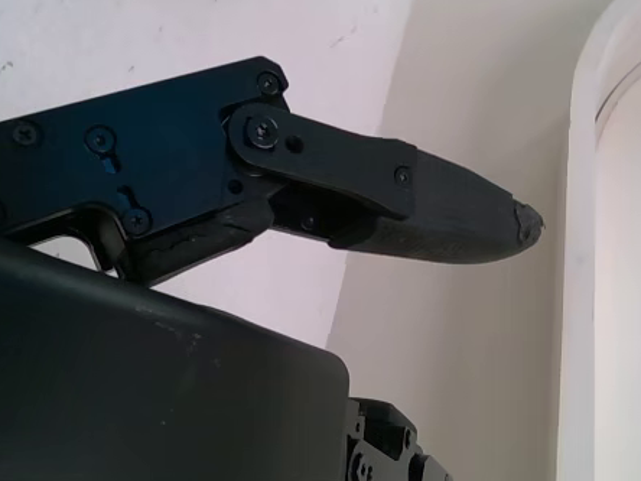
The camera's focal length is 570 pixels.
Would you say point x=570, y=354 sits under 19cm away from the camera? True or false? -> False.
